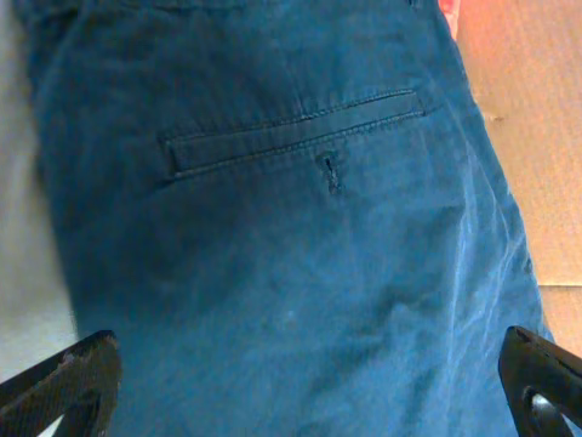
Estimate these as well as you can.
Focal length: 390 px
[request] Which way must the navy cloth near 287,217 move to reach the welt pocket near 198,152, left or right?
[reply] Left
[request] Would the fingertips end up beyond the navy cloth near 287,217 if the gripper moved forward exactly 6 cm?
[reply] No
